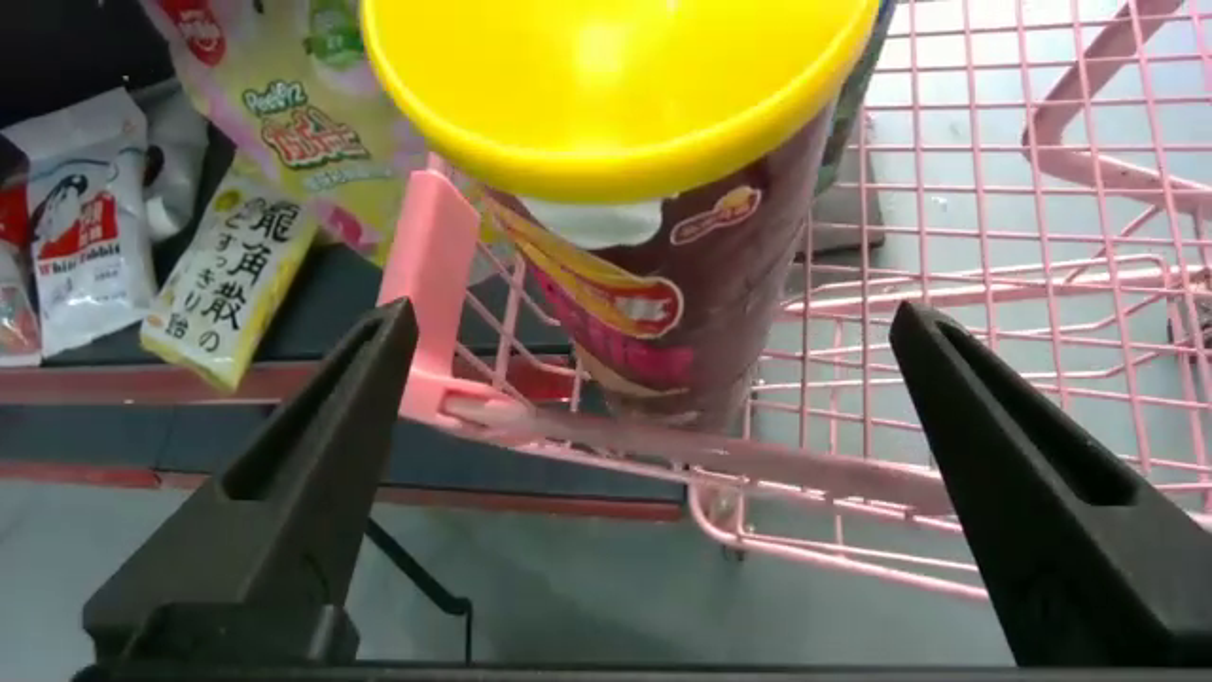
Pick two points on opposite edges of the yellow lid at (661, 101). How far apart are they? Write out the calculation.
Real span ≈ 5.2 cm
Opposite edges: (396, 101), (828, 101)
Apparent span = 828 - 396 = 432 px
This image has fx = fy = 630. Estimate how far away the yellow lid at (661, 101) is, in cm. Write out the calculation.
Depth = focal length × real span / apparent span = 630 × 5.2 / 432 = 7.6 cm
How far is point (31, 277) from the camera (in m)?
0.574
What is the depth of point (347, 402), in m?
0.091
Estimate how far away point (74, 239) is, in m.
0.535
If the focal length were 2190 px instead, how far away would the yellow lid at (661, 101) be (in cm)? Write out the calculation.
Depth = focal length × real span / apparent span = 2190 × 5.2 / 432 = 26.4 cm
